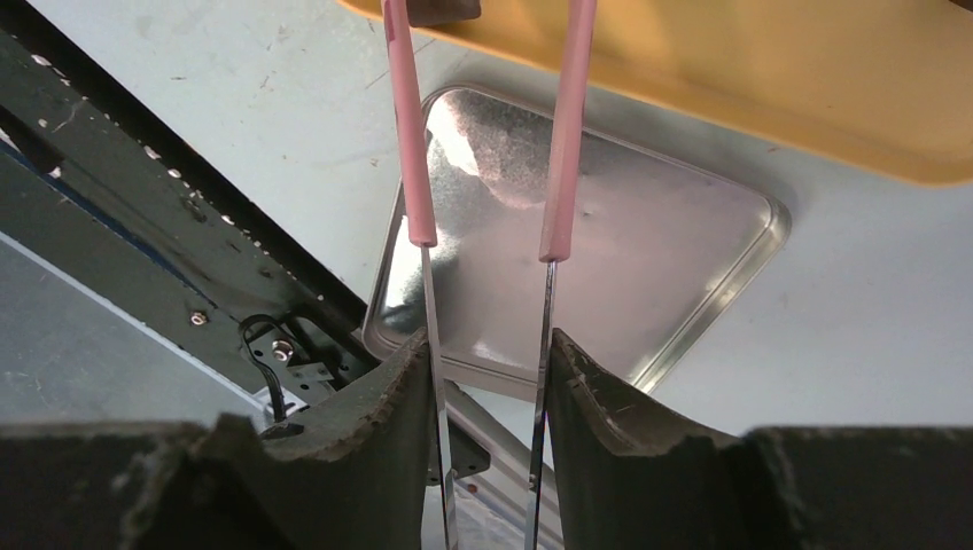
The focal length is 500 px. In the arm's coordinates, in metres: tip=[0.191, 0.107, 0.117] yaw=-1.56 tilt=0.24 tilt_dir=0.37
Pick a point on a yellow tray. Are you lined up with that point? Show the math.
Yellow tray: at (835, 77)
Spot straight below the gripper: (509, 170)
Gap right in the picture ≈ 0.132 m
Gap up in the picture ≈ 0.045 m
Picture right, in the arm's axes = (cos(yaw), sin(yaw)) = (cos(-1.56), sin(-1.56)) = (0.011, -1.000)
Picture up, in the arm's axes = (-sin(yaw), cos(yaw)) = (1.000, 0.011)
Move = gap right * picture right + gap up * picture up = 0.132 * (0.011, -1.000) + 0.045 * (1.000, 0.011) = (0.046, -0.132) m
New position = tip + move = (0.191, 0.107) + (0.046, -0.132) = (0.237, -0.025) m
Length of the move = sqrt(0.046^2 + (-0.132)^2) = 0.140 m
Lined up (within 0.02 m)? 0.140 >= 0.02, so no
